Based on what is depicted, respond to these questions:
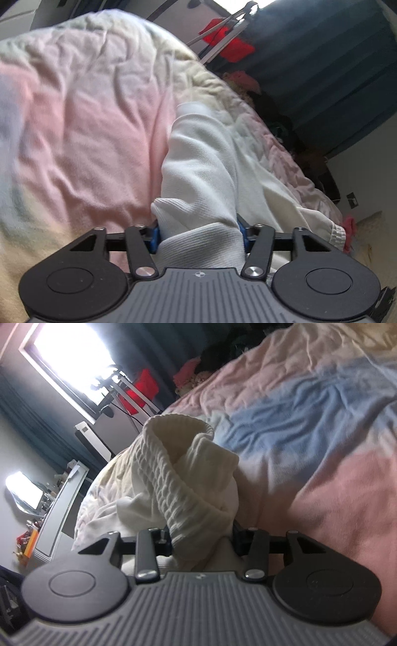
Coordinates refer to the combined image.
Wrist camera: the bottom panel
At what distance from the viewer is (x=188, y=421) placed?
0.154 meters

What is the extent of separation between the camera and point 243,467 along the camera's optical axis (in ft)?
0.837

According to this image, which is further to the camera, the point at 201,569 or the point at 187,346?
the point at 187,346

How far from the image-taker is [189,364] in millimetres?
1255

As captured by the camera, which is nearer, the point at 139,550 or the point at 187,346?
the point at 139,550

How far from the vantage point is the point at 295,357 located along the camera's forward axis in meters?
0.357

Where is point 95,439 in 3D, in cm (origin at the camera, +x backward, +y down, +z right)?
(-114.2, -28.5, -76.0)

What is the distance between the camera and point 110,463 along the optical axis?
66.8 centimetres

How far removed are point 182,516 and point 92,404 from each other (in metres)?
2.046

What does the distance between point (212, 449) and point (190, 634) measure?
0.342 ft

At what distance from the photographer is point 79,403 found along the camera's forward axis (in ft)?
5.009

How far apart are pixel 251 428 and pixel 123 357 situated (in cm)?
151.8

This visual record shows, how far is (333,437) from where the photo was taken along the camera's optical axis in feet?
0.585

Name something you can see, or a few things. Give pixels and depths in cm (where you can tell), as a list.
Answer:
- gathered elastic waistband (174,482): 11.1 cm
- red box (141,390): 112.9 cm
- bed cover (310,421): 22.4 cm
- bright window (72,355)

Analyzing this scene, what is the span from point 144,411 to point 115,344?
0.810m

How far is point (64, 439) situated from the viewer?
1.531 metres

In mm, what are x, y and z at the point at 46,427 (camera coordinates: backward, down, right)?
(-1401, -552, -1666)

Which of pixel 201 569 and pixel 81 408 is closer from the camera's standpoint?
pixel 201 569
